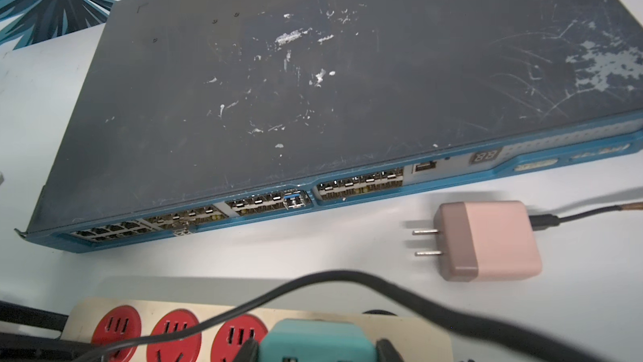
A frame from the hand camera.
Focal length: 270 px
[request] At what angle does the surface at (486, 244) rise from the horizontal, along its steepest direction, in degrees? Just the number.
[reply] 3
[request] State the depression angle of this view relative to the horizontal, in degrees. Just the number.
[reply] 59
